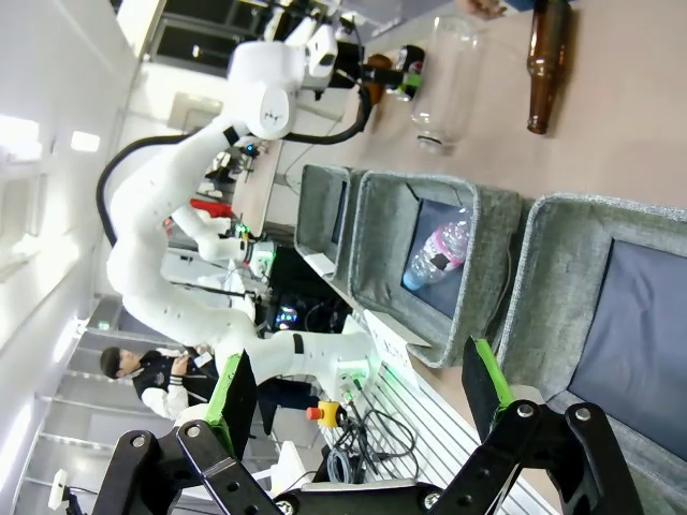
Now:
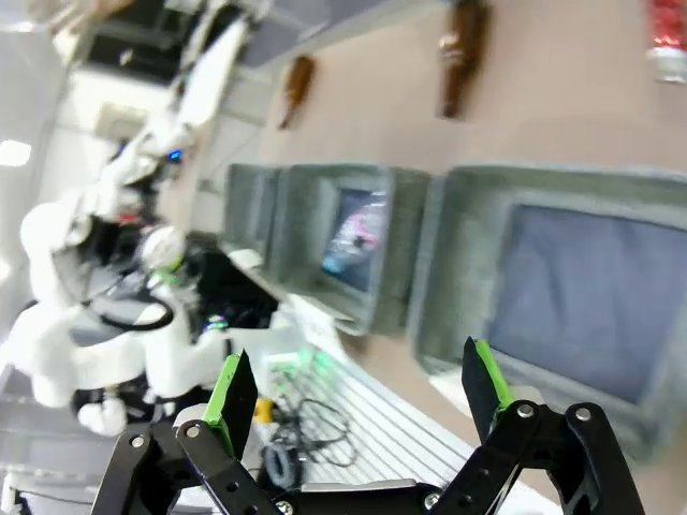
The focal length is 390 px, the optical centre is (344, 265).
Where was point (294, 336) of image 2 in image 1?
[366, 343]
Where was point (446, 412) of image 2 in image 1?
hidden
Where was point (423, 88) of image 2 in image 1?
[510, 95]
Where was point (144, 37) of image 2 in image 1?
[215, 30]
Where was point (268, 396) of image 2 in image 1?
[336, 401]
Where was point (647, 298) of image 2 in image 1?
out of view
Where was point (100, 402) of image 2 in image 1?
[164, 386]
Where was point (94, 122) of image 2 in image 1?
[168, 111]
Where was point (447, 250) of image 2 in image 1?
[536, 286]
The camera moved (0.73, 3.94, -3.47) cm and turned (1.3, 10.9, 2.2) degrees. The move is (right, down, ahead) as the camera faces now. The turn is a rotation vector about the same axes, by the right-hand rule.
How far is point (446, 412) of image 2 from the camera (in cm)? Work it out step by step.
Match in image 1: hidden, so can't triangulate
Estimated depth ≈ 46.3 cm
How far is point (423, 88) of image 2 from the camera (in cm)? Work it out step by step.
Match in image 1: (510, 95)
Lens distortion: too large to triangulate
Estimated depth ≈ 56.4 cm
